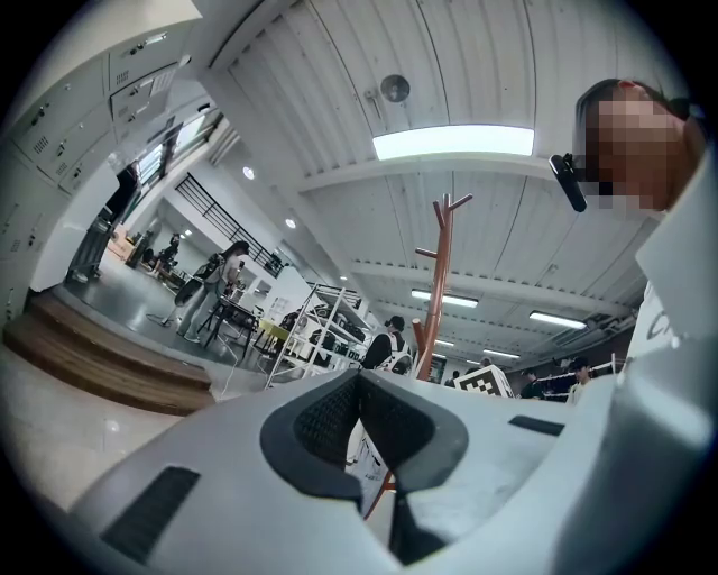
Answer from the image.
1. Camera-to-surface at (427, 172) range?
4.9 feet
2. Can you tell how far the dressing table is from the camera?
I can't spot any dressing table.
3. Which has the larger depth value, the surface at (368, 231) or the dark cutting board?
I can't tell, because I don't see any dark cutting board.
